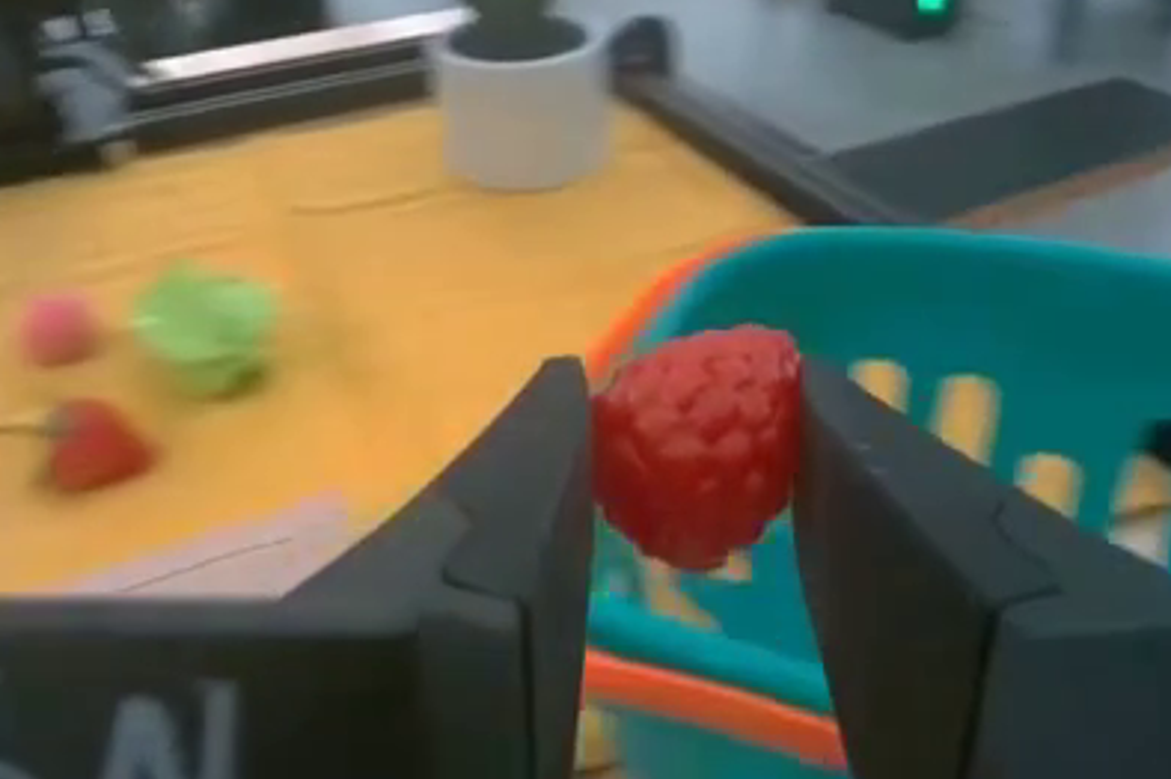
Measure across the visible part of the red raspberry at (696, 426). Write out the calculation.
Real size: about 2.4 cm
Opposite edges: (696, 334), (696, 569)
Apparent size = 569 - 334 = 235 px
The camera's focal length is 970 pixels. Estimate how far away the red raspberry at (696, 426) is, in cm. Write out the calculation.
Depth = focal length * real size / apparent size = 970 * 2.4 / 235 = 9.9 cm
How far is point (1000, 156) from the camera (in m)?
2.452
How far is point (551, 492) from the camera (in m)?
0.076
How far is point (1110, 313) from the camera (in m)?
0.263
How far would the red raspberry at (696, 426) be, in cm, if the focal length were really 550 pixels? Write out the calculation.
Depth = focal length * real size / apparent size = 550 * 2.4 / 235 = 5.6 cm
